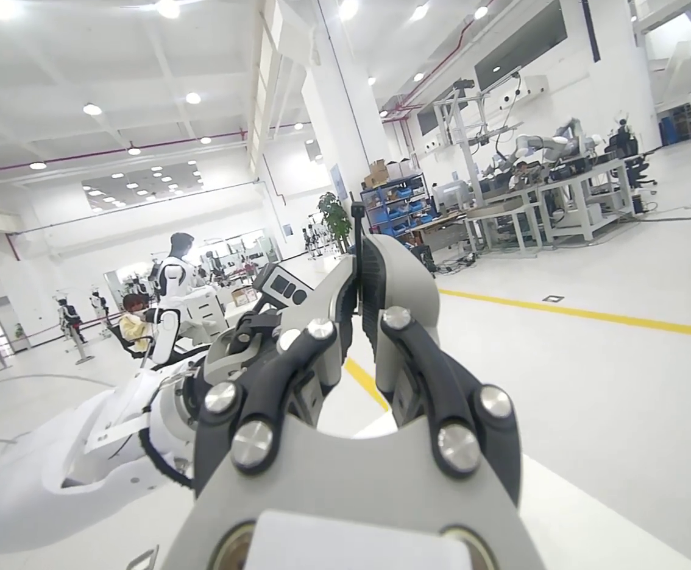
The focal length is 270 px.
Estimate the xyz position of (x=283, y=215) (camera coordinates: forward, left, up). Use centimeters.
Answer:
(904.1, 207.7, 240.7)

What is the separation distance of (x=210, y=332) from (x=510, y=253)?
4.01 metres

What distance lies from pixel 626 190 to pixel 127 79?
36.051 feet

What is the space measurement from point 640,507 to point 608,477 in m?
0.11

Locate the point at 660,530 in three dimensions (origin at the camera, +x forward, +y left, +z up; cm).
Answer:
(83.9, -93.5, -72.2)

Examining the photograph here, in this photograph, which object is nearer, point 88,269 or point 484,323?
point 484,323

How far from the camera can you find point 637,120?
7.17m

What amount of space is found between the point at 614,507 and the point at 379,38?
413.92 inches

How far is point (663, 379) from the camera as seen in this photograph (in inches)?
49.15

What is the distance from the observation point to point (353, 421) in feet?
5.82

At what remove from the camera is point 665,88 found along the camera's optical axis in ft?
22.31

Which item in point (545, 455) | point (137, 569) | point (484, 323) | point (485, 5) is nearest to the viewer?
point (545, 455)

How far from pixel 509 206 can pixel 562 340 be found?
2.33 m

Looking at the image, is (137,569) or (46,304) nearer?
(137,569)

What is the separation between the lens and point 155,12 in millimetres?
5555

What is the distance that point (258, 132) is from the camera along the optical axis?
8993 millimetres

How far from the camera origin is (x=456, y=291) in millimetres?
3012

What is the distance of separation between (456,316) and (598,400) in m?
1.26

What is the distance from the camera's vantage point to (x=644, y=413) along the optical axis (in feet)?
3.78

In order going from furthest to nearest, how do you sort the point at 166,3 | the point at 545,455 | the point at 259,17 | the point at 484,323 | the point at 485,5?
the point at 485,5 → the point at 259,17 → the point at 166,3 → the point at 484,323 → the point at 545,455

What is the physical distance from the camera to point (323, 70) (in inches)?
205.20

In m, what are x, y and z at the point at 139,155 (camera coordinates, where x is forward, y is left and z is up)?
(8.589, 6.593, 4.207)

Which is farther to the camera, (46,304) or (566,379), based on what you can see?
(46,304)
